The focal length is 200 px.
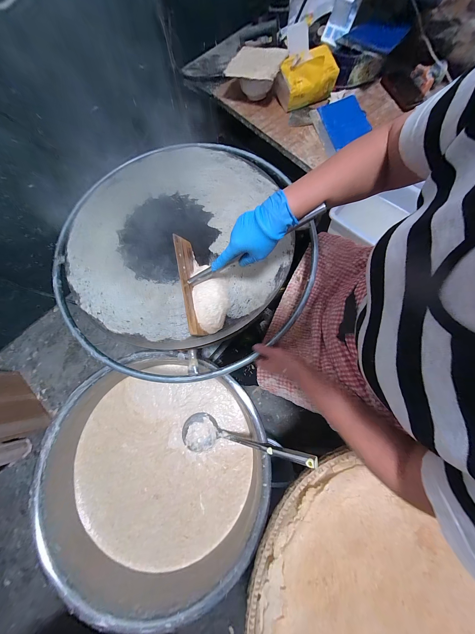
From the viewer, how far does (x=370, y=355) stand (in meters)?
0.262

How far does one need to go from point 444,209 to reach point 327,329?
1.046 ft

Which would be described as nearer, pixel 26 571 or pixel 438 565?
pixel 438 565

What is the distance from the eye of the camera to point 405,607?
43.6 centimetres

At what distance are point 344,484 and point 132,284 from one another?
68.7 cm

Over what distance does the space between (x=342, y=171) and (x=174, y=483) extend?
81.2 cm

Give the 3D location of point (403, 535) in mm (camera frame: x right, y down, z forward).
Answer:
(363, 477, 445)

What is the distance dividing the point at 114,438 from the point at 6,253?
0.832 meters

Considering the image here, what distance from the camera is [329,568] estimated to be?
0.444 meters

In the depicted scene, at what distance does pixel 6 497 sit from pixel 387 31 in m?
2.081

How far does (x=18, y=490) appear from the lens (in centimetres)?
83.3

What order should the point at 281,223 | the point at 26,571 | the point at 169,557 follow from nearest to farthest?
1. the point at 281,223
2. the point at 169,557
3. the point at 26,571

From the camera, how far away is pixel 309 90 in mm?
603

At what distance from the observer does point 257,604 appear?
428 mm

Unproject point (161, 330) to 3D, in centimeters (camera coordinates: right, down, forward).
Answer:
(-17.0, 3.1, 45.5)

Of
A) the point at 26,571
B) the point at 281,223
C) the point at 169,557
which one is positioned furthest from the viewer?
the point at 26,571

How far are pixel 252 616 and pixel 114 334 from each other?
2.158ft

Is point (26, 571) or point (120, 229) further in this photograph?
point (26, 571)

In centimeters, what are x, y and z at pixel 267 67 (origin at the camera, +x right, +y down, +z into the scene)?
(8.5, -70.9, 57.8)

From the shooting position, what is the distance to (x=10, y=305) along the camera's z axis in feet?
3.097

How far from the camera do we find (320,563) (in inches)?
17.41

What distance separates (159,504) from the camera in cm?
56.1

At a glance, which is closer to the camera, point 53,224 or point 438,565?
point 438,565
